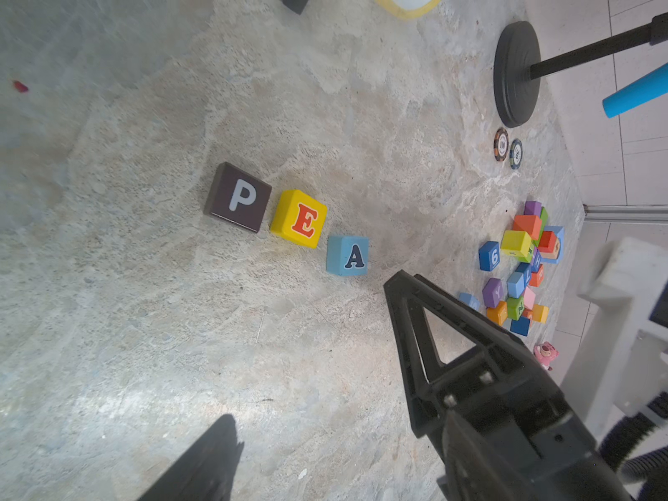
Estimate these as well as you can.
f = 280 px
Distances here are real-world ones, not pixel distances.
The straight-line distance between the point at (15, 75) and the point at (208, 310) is 0.123 m.
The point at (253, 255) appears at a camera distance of 0.186 m.
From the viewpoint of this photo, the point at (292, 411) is 0.217 m away.
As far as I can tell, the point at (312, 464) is 0.236 m from the camera.
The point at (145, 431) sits 0.157 m from the camera.
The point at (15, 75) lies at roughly 0.118 m from the camera.
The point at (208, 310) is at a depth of 0.172 m.
